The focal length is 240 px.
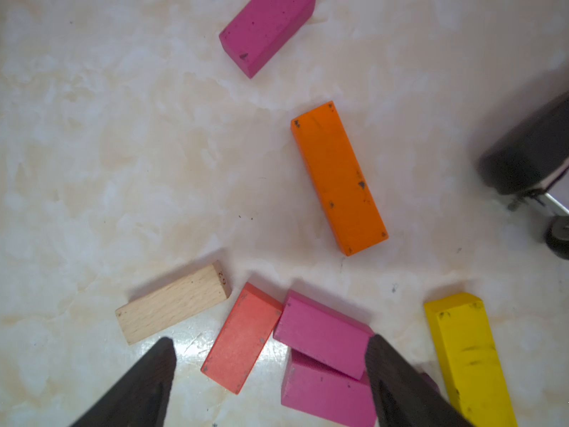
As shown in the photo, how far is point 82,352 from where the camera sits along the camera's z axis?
16.8 centimetres

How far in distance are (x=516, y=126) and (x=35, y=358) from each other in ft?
1.232

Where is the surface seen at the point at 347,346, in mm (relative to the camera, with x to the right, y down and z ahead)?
(39, 79, 156)

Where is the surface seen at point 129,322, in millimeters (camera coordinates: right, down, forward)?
(-106, 69, 155)

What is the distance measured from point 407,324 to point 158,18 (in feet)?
0.877

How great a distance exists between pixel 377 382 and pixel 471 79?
184 mm

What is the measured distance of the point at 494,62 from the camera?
0.555ft

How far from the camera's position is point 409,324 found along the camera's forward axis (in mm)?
171

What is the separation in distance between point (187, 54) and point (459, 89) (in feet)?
0.615

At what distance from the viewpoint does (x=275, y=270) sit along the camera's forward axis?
170 mm

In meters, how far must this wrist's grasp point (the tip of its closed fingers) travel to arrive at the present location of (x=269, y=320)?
0.063

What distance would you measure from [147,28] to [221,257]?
0.164 m

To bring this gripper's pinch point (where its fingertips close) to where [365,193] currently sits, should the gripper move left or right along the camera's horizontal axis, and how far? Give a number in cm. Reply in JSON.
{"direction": "right", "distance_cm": 5.8}

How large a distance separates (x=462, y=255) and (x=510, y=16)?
0.489ft

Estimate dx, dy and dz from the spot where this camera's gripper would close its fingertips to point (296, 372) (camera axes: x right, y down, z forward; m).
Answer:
(0.015, 0.045, 0.062)

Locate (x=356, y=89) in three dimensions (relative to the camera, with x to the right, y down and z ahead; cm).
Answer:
(4.9, -7.9, 16.9)

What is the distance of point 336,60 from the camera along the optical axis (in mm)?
168

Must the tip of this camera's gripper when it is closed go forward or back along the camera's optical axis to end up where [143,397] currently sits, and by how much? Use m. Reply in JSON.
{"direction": "back", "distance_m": 0.025}

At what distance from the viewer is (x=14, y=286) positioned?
0.167 metres

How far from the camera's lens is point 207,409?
0.171 meters

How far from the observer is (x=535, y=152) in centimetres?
14.6

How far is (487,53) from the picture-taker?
0.169m
